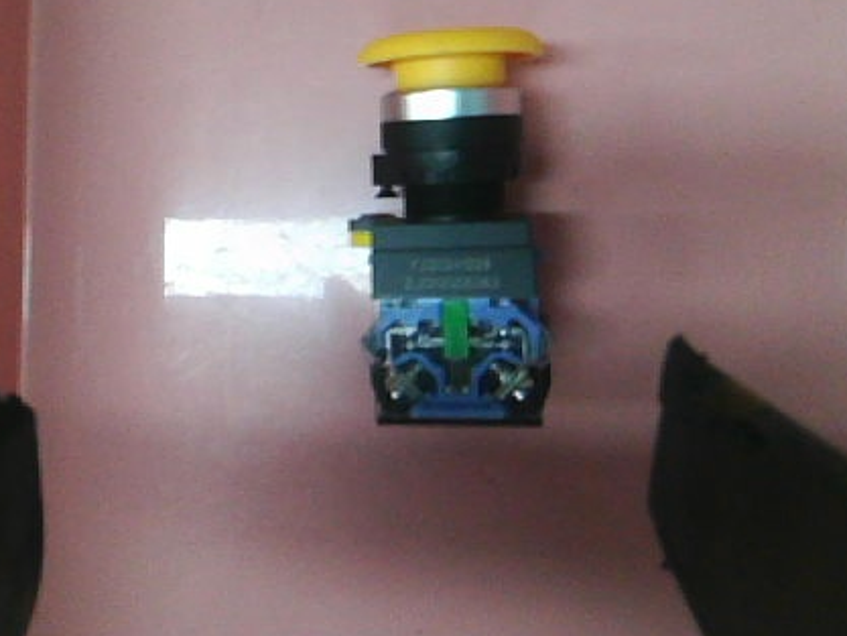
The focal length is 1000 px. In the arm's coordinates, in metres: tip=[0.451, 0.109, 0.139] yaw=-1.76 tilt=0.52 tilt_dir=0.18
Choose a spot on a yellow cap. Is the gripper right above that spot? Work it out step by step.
Yellow cap: pixel (443, 57)
Where the gripper would land: (426, 387)
Gap right in the picture ≈ 0.006 m
Gap up in the picture ≈ 0.064 m
Picture right, in the arm's axes = (cos(yaw), sin(yaw)) = (cos(-1.76), sin(-1.76)) = (-0.188, -0.982)
Picture up, in the arm's axes = (-sin(yaw), cos(yaw)) = (0.982, -0.188)
Move = gap right × picture right + gap up × picture up = 0.006 × (-0.188, -0.982) + 0.064 × (0.982, -0.188) = (0.062, -0.018) m
Goal = tip + move = (0.451, 0.109) + (0.062, -0.018) = (0.513, 0.091) m
Distance to move = √(0.062² + (-0.018)²) = 0.065 m
Lined up (within 0.02 m)? 0.065 ≥ 0.02, so no
